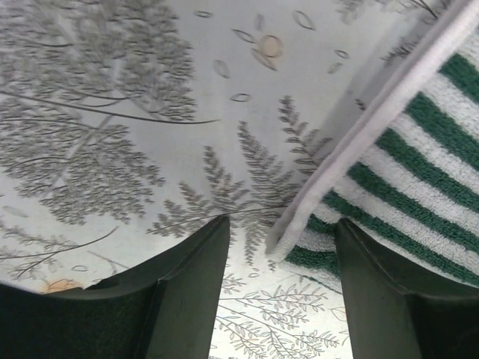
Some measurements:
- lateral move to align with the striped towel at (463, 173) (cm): right 8.0
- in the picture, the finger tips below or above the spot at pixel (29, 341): above
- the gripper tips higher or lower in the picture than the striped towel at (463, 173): lower
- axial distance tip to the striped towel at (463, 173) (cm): 1.2
